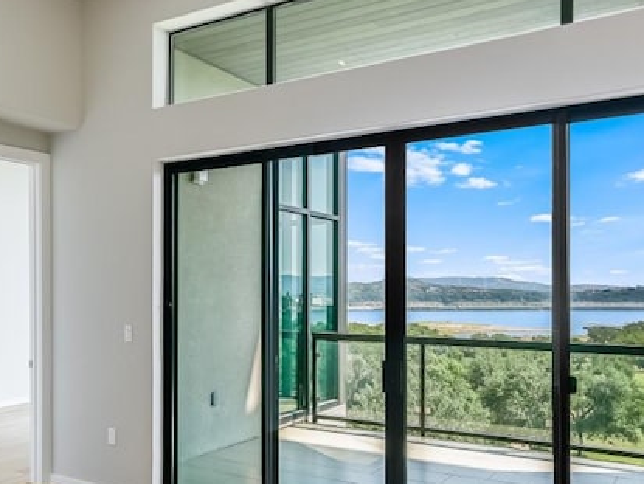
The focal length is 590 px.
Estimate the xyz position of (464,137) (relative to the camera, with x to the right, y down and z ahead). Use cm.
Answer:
(75, -54, 311)

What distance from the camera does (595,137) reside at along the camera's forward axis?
9.06ft

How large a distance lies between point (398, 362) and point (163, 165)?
7.13ft

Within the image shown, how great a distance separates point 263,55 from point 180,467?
2.82 meters

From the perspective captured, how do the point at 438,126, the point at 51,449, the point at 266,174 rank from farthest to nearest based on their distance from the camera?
the point at 51,449, the point at 266,174, the point at 438,126

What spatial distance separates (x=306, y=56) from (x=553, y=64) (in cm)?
150

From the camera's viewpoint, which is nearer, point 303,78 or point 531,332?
point 531,332

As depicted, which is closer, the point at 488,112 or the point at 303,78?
the point at 488,112

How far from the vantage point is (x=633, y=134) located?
8.76 feet

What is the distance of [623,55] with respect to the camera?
2628 millimetres

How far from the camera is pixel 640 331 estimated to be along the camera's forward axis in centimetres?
259

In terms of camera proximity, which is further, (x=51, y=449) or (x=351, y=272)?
(x=51, y=449)

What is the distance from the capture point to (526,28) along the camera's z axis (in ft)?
9.70

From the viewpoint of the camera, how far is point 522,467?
113 inches

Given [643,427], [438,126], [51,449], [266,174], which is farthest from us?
[51,449]

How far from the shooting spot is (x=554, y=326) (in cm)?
277

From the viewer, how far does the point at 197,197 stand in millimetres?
4172

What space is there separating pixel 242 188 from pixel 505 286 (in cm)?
186

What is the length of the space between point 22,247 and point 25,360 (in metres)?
1.49

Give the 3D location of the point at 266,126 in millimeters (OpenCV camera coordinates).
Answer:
(-331, -693, 3685)

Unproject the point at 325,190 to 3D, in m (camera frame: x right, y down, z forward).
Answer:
(0.02, -0.31, 3.63)

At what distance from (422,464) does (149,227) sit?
240 cm

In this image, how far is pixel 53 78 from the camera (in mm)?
4441
